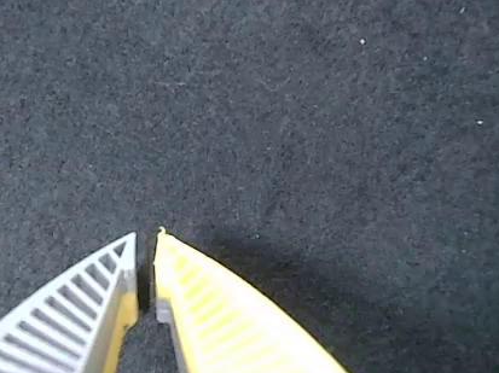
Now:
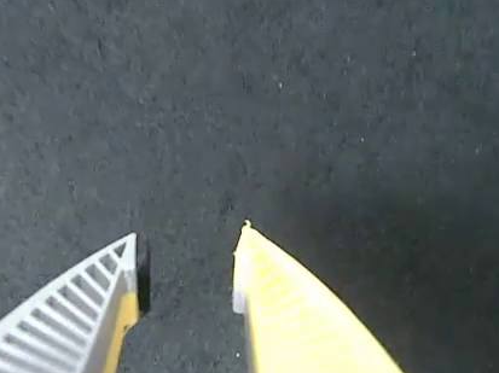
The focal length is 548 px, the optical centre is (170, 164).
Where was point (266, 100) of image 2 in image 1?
[341, 60]
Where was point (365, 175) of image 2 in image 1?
[482, 173]
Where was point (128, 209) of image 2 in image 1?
[136, 198]
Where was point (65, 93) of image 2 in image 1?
[69, 38]
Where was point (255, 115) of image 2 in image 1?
[324, 79]
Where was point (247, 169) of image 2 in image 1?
[307, 154]
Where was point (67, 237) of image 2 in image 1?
[48, 230]
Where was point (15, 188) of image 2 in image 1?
out of view
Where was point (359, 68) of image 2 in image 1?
[477, 22]
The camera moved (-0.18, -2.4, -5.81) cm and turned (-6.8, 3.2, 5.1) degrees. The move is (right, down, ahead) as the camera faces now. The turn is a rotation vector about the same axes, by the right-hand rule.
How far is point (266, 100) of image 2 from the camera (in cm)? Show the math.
Same point in image 1: (341, 60)
Lens distortion: small
Without the rotation = (341, 60) rotated by (6.8, -3.2, -5.1) degrees = (300, -21)
Parallax in y = -21 − 100 = -121 px
Pixels from centre = -21 − 164 = -185 px
Depth = (focal length × move down − pixels from centre × move ahead) / parallax = (548 × (-2.4) − (-185) × (-5.81)) / (-121) = (-1315.2 − 1074.85) / (-121) = -2390.05 / (-121) = 19.8 cm
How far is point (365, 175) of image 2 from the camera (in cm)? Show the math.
Same point in image 1: (482, 173)
Lens distortion: small
Without the rotation = (482, 173) rotated by (6.8, -3.2, -5.1) degrees = (442, 83)
Parallax in y = 83 − 175 = -92 px
Pixels from centre = 83 − 164 = -81 px
Depth = (focal length × move down − pixels from centre × move ahead) / parallax = (548 × (-2.4) − (-81) × (-5.81)) / (-92) = (-1315.2 − 470.61) / (-92) = -1785.81 / (-92) = 19.4 cm
